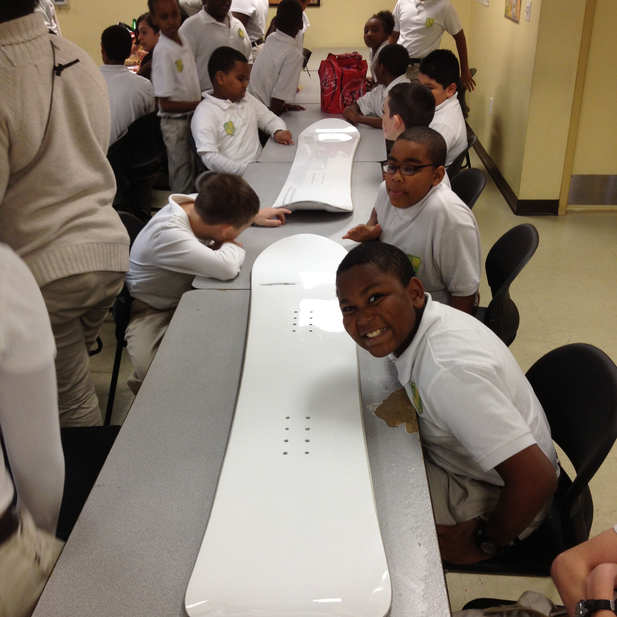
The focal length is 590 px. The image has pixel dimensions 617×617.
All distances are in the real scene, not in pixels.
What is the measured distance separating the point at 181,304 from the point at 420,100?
131 centimetres

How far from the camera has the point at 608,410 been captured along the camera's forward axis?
3.60ft

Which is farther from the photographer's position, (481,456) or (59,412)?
(59,412)

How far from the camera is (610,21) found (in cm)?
334

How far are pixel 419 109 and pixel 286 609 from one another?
1.94m

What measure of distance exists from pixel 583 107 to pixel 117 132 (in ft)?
8.96

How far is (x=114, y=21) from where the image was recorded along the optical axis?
6762 mm

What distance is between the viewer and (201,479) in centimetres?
104

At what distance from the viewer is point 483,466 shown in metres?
1.02

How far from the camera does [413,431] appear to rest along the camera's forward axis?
1.13 m

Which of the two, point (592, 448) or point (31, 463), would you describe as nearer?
point (31, 463)

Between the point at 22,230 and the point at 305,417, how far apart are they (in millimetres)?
756

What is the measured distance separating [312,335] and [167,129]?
250cm

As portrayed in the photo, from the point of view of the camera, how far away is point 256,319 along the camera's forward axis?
150 centimetres

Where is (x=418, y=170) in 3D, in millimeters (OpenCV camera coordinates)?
(321, -403, 1722)

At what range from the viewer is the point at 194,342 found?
145 cm

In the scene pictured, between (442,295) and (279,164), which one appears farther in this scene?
(279,164)

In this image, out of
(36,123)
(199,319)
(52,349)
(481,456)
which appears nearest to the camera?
(52,349)

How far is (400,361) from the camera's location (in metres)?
1.16

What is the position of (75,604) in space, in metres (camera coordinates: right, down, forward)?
(-0.33, 0.42, 0.83)

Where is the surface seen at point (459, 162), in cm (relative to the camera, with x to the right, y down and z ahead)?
(78, -76, 306)

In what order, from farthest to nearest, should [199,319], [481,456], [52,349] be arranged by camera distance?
[199,319] > [481,456] > [52,349]

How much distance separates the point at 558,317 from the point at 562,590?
6.44ft
